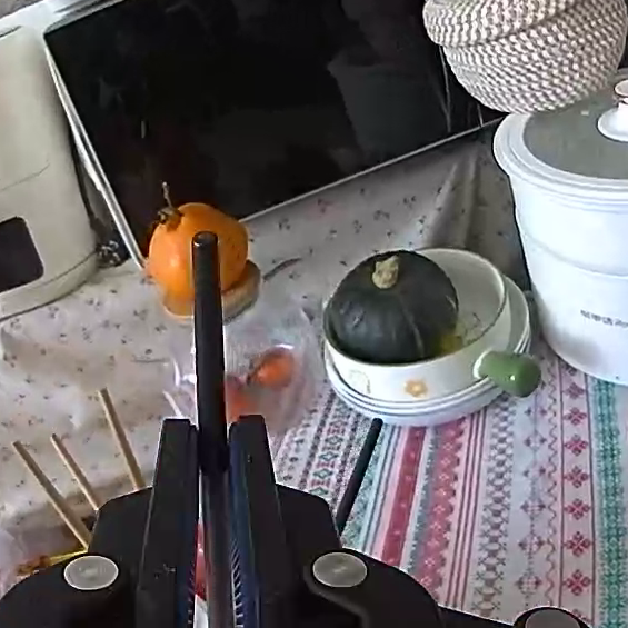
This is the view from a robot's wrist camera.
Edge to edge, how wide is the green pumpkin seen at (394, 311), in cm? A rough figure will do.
Just about 10cm.
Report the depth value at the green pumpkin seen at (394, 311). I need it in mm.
The camera is 493mm from the green pumpkin seen at (394, 311).
